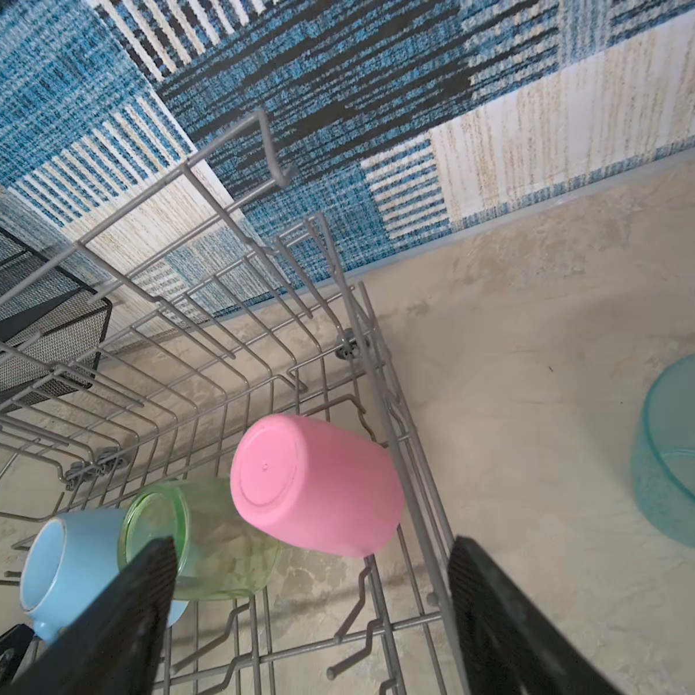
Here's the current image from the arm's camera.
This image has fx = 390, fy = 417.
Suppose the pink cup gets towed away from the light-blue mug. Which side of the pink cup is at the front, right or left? right
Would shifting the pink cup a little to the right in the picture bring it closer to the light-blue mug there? no
